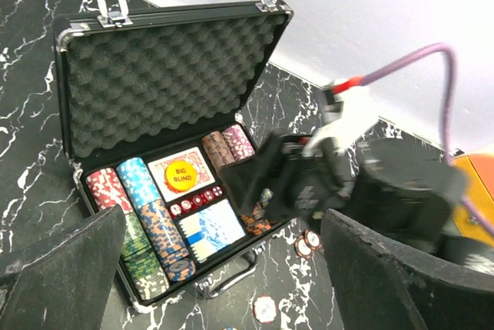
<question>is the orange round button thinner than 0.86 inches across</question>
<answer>no</answer>
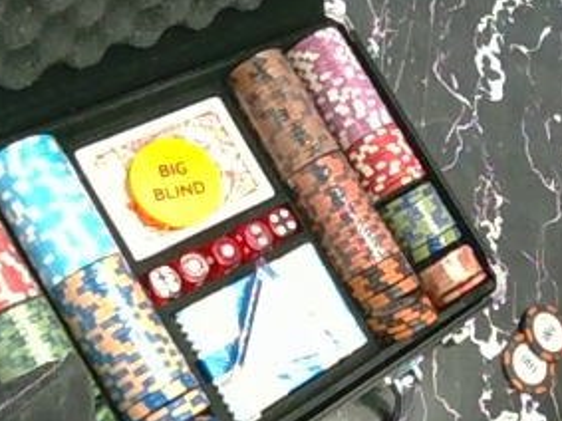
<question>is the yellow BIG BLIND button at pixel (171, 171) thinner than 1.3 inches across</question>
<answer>no</answer>
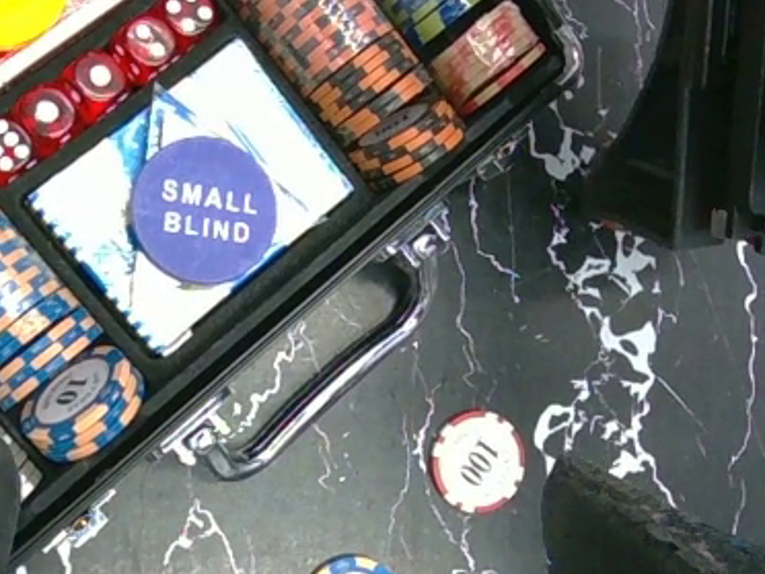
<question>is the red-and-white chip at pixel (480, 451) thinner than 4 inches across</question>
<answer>yes</answer>
